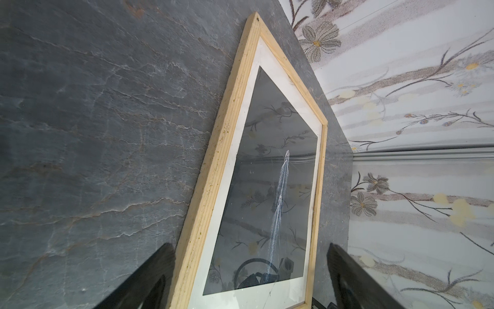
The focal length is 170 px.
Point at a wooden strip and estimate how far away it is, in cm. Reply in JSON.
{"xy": [196, 224], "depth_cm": 18.5}
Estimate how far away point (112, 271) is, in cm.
14.4
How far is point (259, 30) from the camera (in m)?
0.28
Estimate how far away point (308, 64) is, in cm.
46.2
